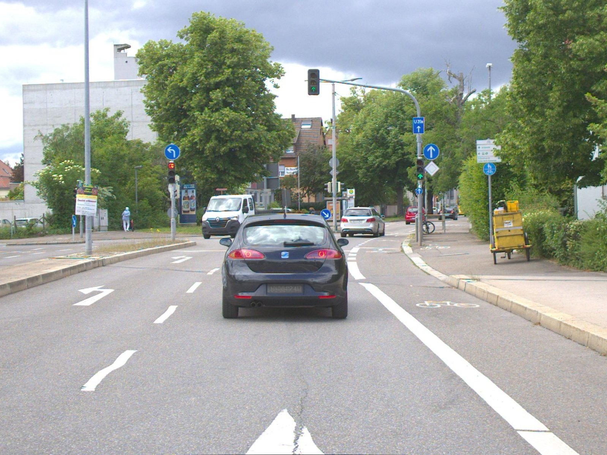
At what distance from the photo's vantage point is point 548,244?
31.3 metres

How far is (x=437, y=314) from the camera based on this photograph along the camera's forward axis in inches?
759

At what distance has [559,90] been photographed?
29.3 metres

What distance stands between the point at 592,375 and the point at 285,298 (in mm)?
5237

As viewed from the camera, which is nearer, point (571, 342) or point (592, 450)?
point (592, 450)

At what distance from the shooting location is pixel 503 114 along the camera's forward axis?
60.4 meters

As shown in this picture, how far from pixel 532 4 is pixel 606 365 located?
53.9 feet

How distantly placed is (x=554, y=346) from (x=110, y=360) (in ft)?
16.7

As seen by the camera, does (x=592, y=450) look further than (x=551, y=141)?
No

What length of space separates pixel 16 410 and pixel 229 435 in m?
2.00

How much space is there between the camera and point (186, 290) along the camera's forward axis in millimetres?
24259

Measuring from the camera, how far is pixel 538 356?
13.9 meters

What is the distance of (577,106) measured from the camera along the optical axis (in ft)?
89.7

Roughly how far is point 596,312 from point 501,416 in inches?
309

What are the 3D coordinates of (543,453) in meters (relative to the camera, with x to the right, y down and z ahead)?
(1.54, 1.44, 8.37)

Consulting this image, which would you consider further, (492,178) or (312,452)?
(492,178)

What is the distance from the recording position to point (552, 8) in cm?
2723

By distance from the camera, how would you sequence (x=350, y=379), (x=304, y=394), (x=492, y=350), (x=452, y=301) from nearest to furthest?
(x=304, y=394) → (x=350, y=379) → (x=492, y=350) → (x=452, y=301)

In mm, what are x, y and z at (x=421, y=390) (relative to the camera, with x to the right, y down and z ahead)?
(1025, 1410, 11323)

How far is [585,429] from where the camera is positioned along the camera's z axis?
9.37 meters

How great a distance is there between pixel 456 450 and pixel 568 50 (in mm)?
20546

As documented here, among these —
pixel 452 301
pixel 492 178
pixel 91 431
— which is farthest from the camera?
pixel 492 178

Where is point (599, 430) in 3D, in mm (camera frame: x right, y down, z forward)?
(2116, 1445, 9324)
